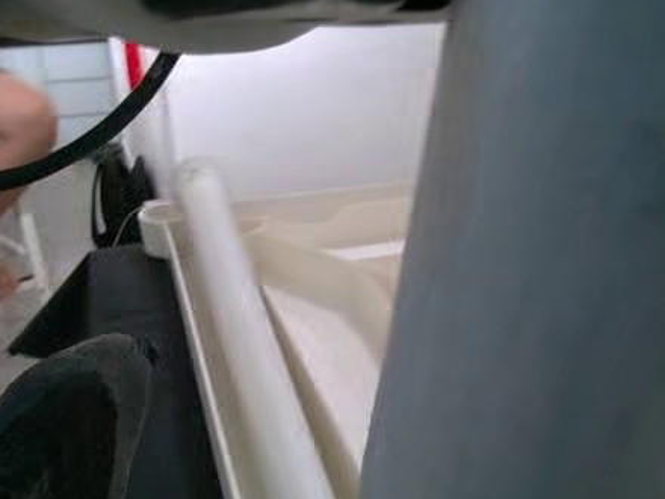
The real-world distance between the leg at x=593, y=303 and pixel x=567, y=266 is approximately 0.6 centimeters.
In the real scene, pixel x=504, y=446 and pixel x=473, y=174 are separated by 3.9 centimeters, point to point.
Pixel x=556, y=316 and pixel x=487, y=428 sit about 2.2 centimeters from each other.
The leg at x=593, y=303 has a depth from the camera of 7.2 centimeters.
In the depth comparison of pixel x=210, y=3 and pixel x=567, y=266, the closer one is pixel x=567, y=266.
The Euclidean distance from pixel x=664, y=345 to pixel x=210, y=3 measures 8.0 centimeters.
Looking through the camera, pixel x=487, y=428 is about 9.0 centimeters away.
